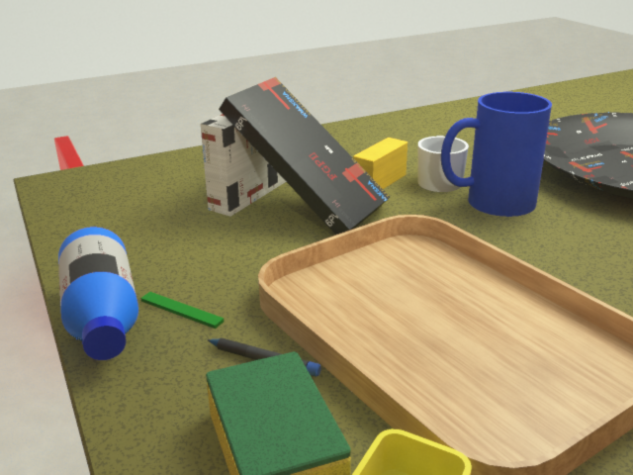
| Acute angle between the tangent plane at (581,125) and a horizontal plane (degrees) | 35° |
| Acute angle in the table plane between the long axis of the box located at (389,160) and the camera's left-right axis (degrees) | 53° |
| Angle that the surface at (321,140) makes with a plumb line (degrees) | 52° |
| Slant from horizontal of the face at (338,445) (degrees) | 0° |
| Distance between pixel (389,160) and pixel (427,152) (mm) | 45 millimeters |
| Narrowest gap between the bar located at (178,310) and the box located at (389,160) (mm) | 277 millimeters |
